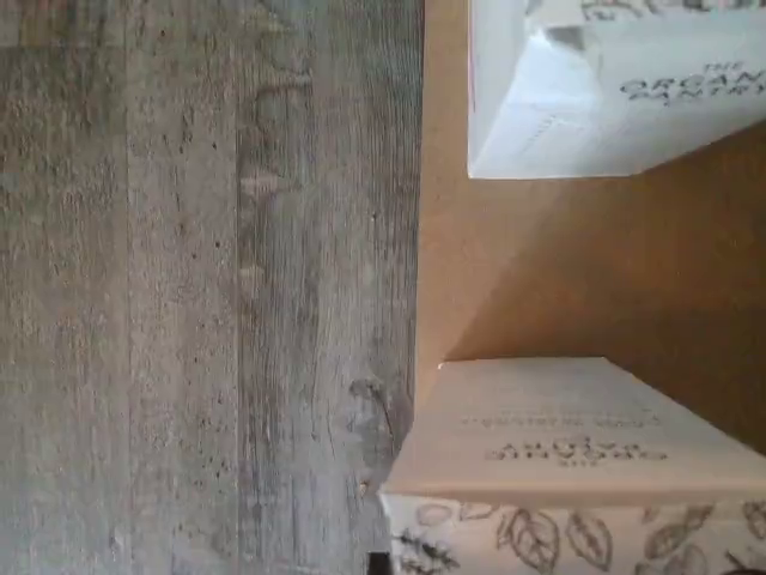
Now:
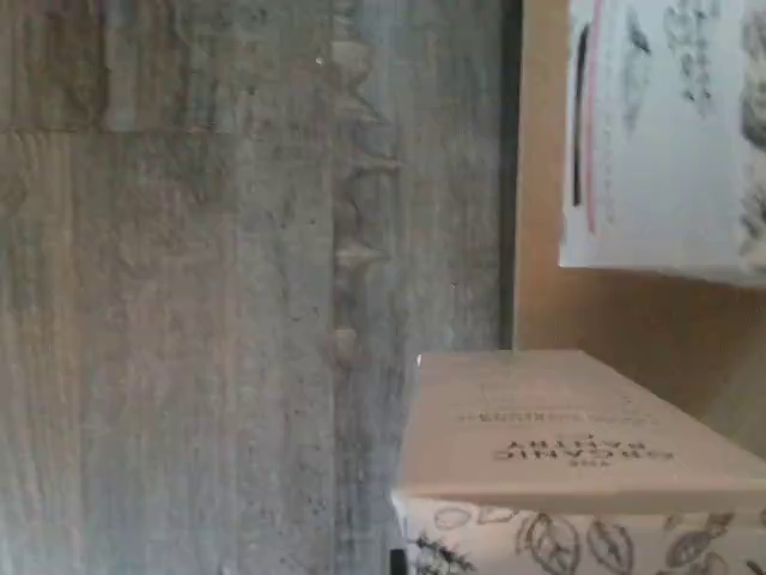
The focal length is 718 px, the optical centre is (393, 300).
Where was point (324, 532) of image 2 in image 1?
[228, 497]
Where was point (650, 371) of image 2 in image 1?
[575, 298]
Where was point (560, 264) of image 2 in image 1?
[469, 173]
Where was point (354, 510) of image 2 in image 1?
[262, 473]
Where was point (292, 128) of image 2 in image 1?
[190, 40]
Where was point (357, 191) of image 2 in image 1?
[263, 110]
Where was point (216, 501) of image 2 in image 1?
[106, 460]
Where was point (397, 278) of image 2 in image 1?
[309, 209]
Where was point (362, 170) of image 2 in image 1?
[269, 87]
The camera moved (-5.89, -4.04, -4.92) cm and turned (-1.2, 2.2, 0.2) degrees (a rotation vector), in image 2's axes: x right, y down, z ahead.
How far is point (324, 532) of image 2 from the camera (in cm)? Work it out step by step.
Match in image 1: (228, 497)
Lens distortion: small
Without the rotation = (228, 497) rotated by (1.2, -2.2, -0.2) degrees = (200, 483)
Shift in x = 200 − 324 = -124 px
Pixels from centre = 200 − 393 = -193 px
Depth = (focal length × move right − pixels from centre × move ahead) / shift = (718 × (-5.89) − (-193) × (-4.92)) / (-124) = (-4229.02 − 949.56) / (-124) = -5178.58 / (-124) = 41.8 cm
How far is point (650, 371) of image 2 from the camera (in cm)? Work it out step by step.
Match in image 1: (575, 298)
Lens distortion: small
Without the rotation = (575, 298) rotated by (1.2, -2.2, -0.2) degrees = (546, 282)
Shift in x = 546 − 650 = -104 px
Pixels from centre = 546 − 393 = 153 px
Depth = (focal length × move right − pixels from centre × move ahead) / shift = (718 × (-5.89) − 153 × (-4.92)) / (-104) = (-4229.02 − (-752.76)) / (-104) = -3476.26 / (-104) = 33.4 cm
